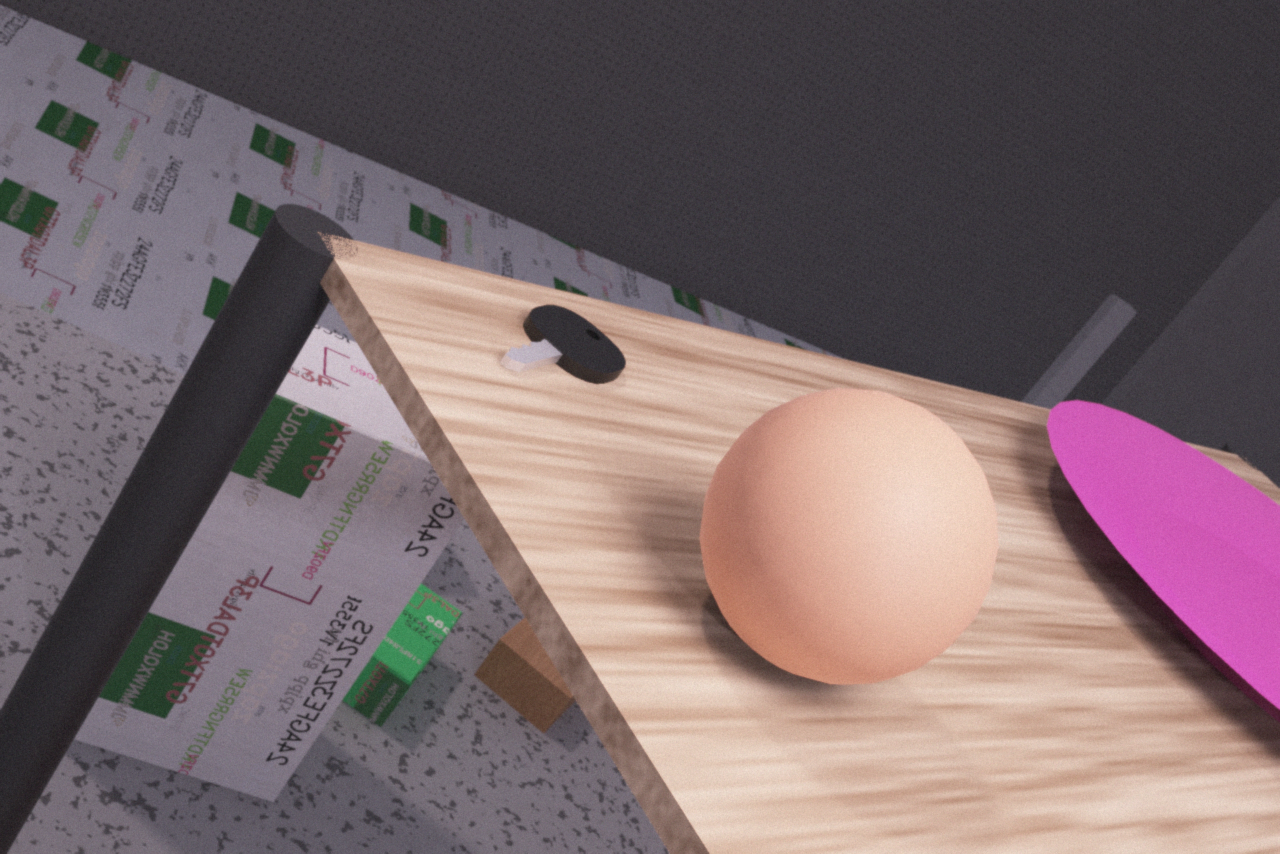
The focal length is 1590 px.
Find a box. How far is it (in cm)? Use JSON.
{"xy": [282, 583], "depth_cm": 58.1}
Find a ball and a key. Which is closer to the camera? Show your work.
Ball: pixel (849, 536), depth ≈ 27.8 cm
Key: pixel (566, 346), depth ≈ 36.7 cm
Compare the depths: 27.8 < 36.7
Answer: ball
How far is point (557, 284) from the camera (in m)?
3.658
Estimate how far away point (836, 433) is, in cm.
28.6
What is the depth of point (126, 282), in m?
2.609
